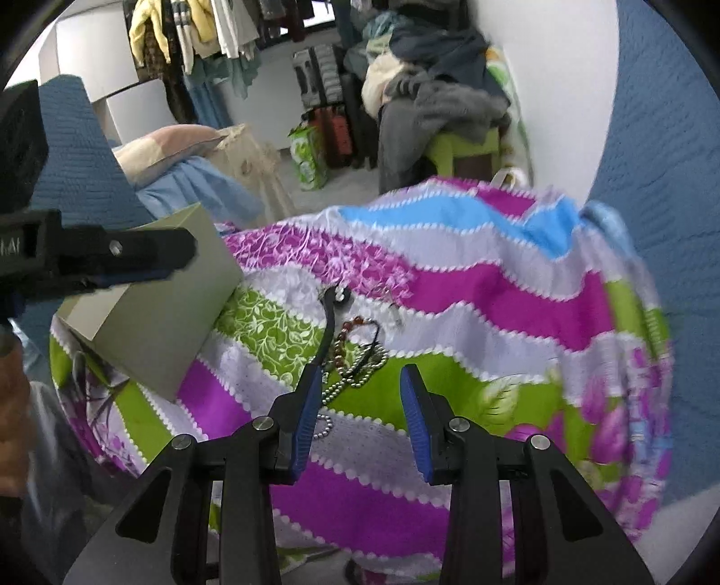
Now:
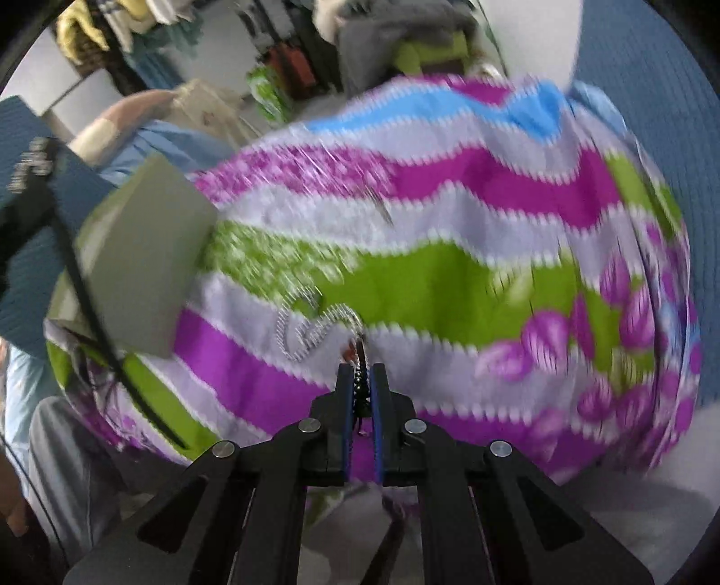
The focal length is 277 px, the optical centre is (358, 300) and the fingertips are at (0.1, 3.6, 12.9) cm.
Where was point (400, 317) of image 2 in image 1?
[395, 417]
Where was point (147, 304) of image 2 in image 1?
[162, 345]
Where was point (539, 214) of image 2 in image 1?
[536, 332]
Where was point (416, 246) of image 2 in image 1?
[419, 353]
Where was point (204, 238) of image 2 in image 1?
[226, 298]
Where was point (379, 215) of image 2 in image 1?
[391, 316]
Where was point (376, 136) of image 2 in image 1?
[402, 235]
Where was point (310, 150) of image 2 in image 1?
[339, 238]
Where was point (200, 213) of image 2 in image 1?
[226, 272]
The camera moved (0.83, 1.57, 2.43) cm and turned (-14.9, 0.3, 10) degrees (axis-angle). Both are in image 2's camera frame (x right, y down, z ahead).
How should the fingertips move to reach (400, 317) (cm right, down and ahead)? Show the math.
In image 1: (395, 417)
Lens distortion: too large to triangulate
Depth by eye ≈ 16.0 cm
Right of the camera = (x − centre x) × depth / focal length = (400 − 358) × 16.0 / 277 = 2.4 cm
Down from the camera = (y − centre y) × depth / focal length = (317 − 300) × 16.0 / 277 = 1.0 cm
Offset = (right, down, depth) − fingertips = (2.4, 1.0, 16.0) − (0.1, 3.6, 12.9) = (2.3, -2.6, 3.1) cm
Would closing now pinch that exact spot? no
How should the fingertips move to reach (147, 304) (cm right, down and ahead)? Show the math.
In image 1: (162, 345)
Lens distortion: too large to triangulate
Depth by eye ≈ 19.2 cm
Right of the camera ≈ -18.6 cm
Down from the camera ≈ 0.4 cm
Offset = (right, down, depth) − fingertips = (-18.6, 0.4, 19.2) − (0.1, 3.6, 12.9) = (-18.7, -3.2, 6.3) cm
Would closing now pinch that exact spot? no
